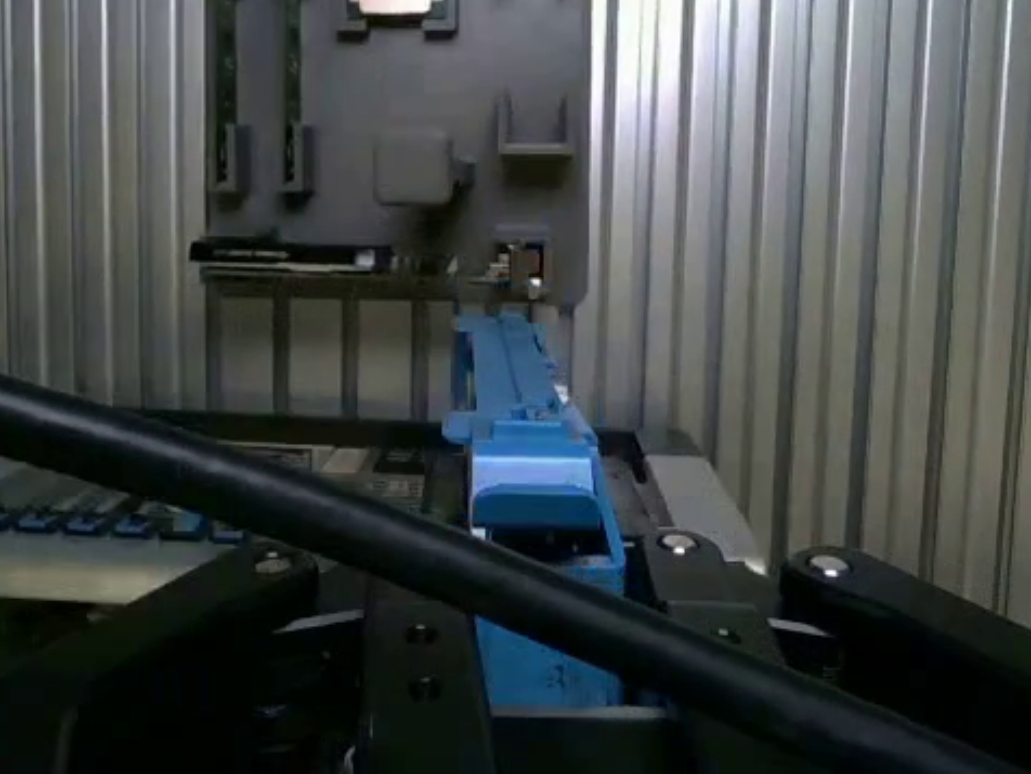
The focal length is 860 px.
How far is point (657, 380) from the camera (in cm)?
46.5
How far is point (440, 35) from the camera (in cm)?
45.4
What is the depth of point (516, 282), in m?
0.41
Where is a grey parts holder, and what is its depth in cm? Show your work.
Location: (399, 107)
Edge pixels: (209, 83), (588, 99)
Apparent size = sqrt((588 - 209)^2 + (99 - 83)^2) = 379 px
True size ≈ 20.1 cm
Depth = focal length * true size / apparent size = 860 * 20.1 / 379 = 45.6 cm
